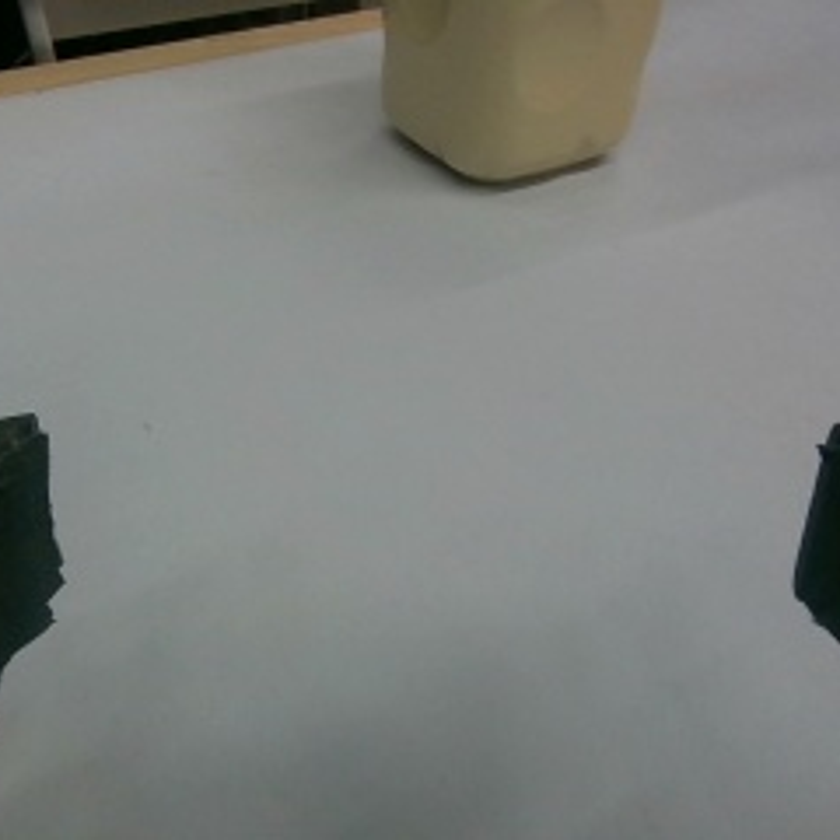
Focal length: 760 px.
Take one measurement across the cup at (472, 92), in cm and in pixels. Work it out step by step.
True span ≈ 9.8 cm
Opposite edges: (383, 92), (638, 92)
Span in the image = 638 − 383 = 255 px
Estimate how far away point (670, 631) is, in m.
0.16
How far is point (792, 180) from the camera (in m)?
0.30
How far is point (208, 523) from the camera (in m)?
0.18
